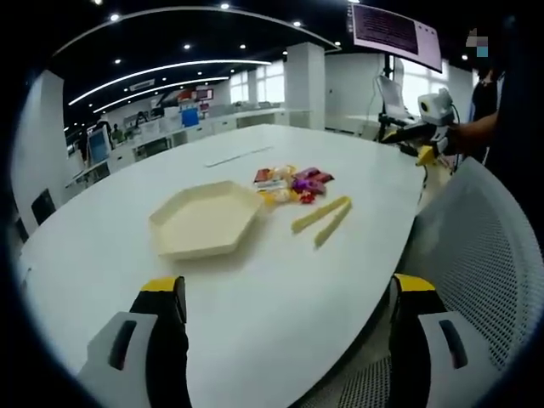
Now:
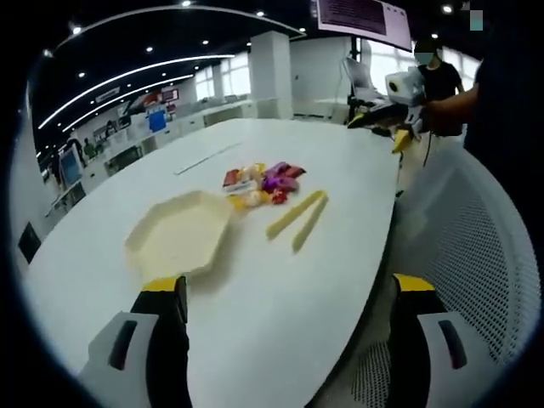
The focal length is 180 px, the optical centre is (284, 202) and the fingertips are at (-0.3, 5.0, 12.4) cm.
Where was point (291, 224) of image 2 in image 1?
[316, 223]
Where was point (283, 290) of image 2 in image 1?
[301, 281]
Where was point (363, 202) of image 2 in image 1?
[385, 212]
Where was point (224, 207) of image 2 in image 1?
[254, 199]
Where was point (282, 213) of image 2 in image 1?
[308, 212]
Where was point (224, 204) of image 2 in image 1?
[254, 196]
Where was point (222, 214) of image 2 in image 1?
[251, 205]
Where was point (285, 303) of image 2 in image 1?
[301, 293]
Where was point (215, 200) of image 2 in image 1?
[245, 192]
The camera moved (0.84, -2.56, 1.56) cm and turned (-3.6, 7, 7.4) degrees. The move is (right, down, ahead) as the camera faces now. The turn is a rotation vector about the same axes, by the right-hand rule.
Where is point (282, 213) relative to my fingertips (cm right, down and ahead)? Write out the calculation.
In image 1: (308, 212)
Lens distortion: small
Without the rotation = (308, 212) rotated by (3.6, -7, -7.4) degrees = (286, 199)
Disparity in y = 199 − 213 = -14 px
Pixels from centre = 199 − 202 = -3 px
Depth = (focal length × move down − pixels from centre × move ahead) ÷ disparity = (180 × (-2.56) − (-3) × 1.56) ÷ (-14) = (-460.8 − (-4.68)) ÷ (-14) = -456.12 ÷ (-14) = 32.6 cm
Right of the camera = (x − centre x) × depth ÷ focal length = (282 − 284) × 32.6 ÷ 180 = -0.4 cm
Down from the camera = (y − centre y) × depth ÷ focal length = (213 − 202) × 32.6 ÷ 180 = 2.0 cm
From the fingertips = (right, down, depth) − fingertips = (-0.4, 2.0, 32.6) − (-0.3, 5.0, 12.4) = (-0.1, -3.0, 20.2) cm
Is that point where the fingertips would close? no
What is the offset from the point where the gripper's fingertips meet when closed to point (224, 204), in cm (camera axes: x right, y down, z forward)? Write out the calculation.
In image 1: (254, 196)
Lens distortion: small
Without the rotation = (254, 196) rotated by (3.6, -7, -7.4) degrees = (229, 190)
Disparity in y = 190 − 204 = -14 px
Pixels from centre = 190 − 202 = -12 px
Depth = (focal length × move down − pixels from centre × move ahead) ÷ disparity = (180 × (-2.56) − (-12) × 1.56) ÷ (-14) = (-460.8 − (-18.72)) ÷ (-14) = -442.08 ÷ (-14) = 31.6 cm
Right of the camera ≈ -10.8 cm
Down from the camera ≈ 0.3 cm
From the fingertips = (right, down, depth) − fingertips = (-10.8, 0.3, 31.6) − (-0.3, 5.0, 12.4) = (-10.5, -4.7, 19.2) cm
Is that point where the fingertips would close? no
